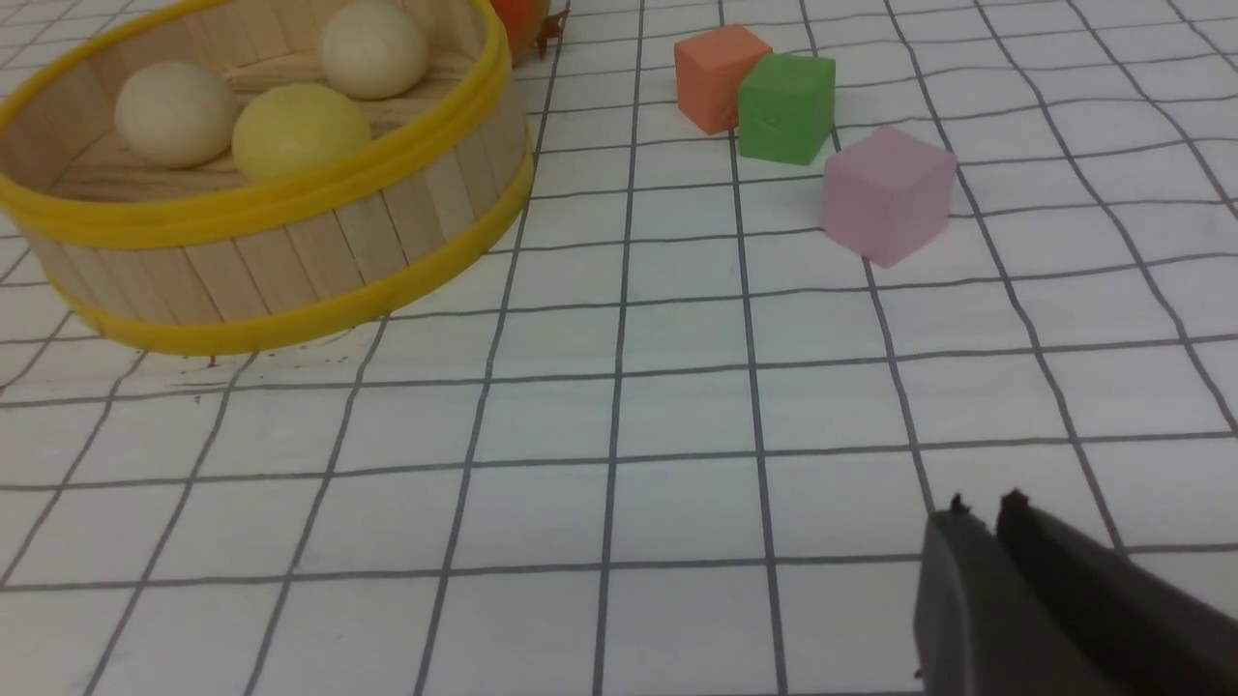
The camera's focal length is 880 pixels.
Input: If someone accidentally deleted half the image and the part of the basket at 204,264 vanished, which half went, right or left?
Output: left
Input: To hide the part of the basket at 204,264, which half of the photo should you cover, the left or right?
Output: left
